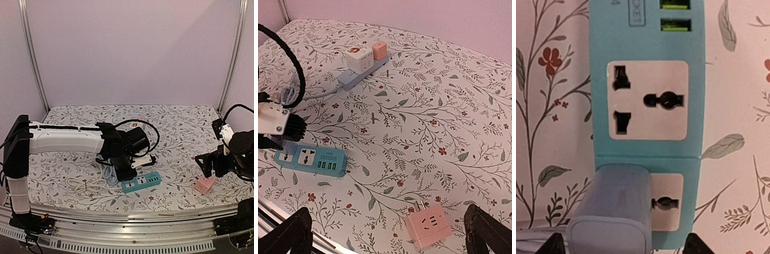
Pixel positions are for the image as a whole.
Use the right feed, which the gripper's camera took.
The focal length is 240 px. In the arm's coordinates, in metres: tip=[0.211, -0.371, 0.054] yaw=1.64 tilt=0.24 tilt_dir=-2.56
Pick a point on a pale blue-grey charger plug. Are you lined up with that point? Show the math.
Pale blue-grey charger plug: at (613, 240)
Spot straight below the gripper: (624, 247)
Error right in the picture ≈ -0.001 m
Error up in the picture ≈ 0.022 m
Picture right, in the arm's axes = (cos(yaw), sin(yaw)) = (cos(1.64), sin(1.64)) = (-0.069, 0.998)
Picture up, in the arm's axes = (-sin(yaw), cos(yaw)) = (-0.998, -0.069)
Move = error right * picture right + error up * picture up = -0.001 * (-0.069, 0.998) + 0.022 * (-0.998, -0.069) = (-0.022, -0.003) m
New position = tip + move = (0.211, -0.371) + (-0.022, -0.003) = (0.189, -0.374) m
Distance to move = sqrt((-0.022)^2 + (-0.003)^2) = 0.022 m
Lined up (within 0.02 m)? 0.022 >= 0.02, so no
